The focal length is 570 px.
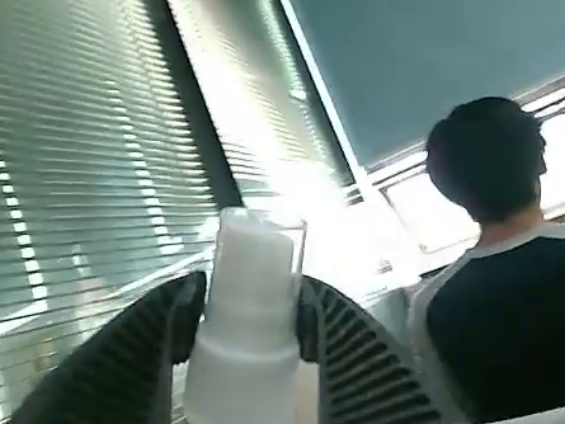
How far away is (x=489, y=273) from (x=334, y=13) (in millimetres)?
1599

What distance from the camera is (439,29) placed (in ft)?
6.694

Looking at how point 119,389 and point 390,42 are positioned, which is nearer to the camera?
point 119,389

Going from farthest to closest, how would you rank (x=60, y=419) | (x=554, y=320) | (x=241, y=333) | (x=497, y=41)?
(x=497, y=41) > (x=554, y=320) > (x=241, y=333) > (x=60, y=419)

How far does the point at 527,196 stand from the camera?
2.852ft

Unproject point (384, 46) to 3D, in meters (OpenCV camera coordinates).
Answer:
(0.379, -0.618, 2.123)

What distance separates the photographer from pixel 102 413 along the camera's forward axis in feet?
0.285

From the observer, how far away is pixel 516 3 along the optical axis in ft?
6.349

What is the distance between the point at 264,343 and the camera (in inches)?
4.93

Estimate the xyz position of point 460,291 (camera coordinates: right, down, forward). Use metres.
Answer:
(0.273, 0.122, 0.881)

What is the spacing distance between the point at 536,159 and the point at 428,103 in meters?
1.225

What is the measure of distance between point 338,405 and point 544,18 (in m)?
2.113

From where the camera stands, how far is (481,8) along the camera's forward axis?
1982mm

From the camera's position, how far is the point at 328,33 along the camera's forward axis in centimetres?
221.1

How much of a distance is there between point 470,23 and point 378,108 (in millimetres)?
425

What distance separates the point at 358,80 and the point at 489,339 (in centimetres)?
148.6

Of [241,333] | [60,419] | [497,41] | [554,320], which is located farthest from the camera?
[497,41]

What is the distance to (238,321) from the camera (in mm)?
125

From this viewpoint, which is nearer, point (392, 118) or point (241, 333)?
point (241, 333)

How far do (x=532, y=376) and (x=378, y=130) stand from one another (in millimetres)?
1418

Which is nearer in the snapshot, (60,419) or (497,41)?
(60,419)

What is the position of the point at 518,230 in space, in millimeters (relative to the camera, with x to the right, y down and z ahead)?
(360, 28, 874)

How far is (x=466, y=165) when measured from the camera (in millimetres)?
882
